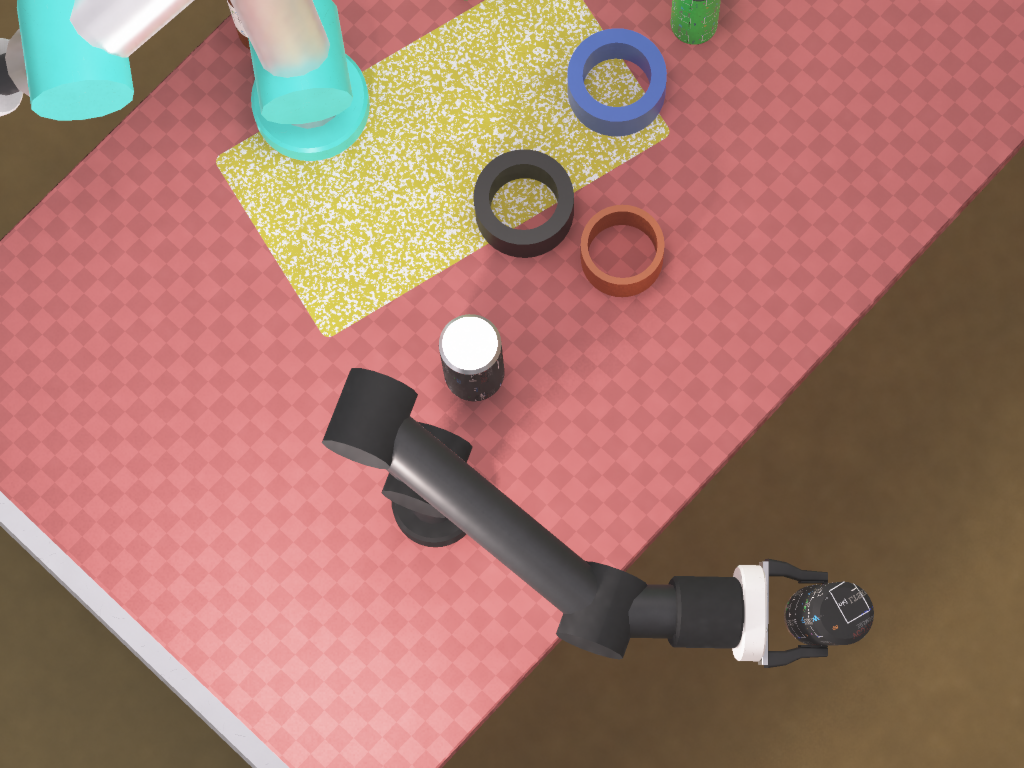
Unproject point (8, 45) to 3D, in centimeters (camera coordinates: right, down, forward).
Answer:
(-49.4, -33.2, 265.7)

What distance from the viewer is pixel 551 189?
301.0 cm

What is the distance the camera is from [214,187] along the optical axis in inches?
119.12

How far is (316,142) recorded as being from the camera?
9.838ft

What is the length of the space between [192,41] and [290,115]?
36.33 inches

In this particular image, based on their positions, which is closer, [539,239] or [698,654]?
[539,239]

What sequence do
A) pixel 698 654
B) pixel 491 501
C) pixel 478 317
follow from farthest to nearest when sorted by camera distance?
pixel 698 654, pixel 478 317, pixel 491 501

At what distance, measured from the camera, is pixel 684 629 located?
105.27 inches

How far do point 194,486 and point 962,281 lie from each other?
4.033 ft

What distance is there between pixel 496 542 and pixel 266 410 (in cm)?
42.5

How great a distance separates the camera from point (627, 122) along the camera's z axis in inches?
117.63

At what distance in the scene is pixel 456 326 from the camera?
2.85 meters

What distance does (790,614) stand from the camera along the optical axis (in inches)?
108.25

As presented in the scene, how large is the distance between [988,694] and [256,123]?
124.8 cm

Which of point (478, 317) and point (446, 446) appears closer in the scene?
point (446, 446)

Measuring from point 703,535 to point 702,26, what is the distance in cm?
84.1

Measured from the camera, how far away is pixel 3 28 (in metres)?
3.80

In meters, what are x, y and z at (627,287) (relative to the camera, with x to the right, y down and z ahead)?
(0.126, -0.105, 2.947)

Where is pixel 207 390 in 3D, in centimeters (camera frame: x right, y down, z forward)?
(-33.3, 0.7, 296.6)

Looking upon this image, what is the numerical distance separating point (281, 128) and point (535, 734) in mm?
952

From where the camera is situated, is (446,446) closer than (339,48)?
Yes

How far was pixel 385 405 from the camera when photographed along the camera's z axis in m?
2.59

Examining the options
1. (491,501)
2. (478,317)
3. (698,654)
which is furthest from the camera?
(698,654)
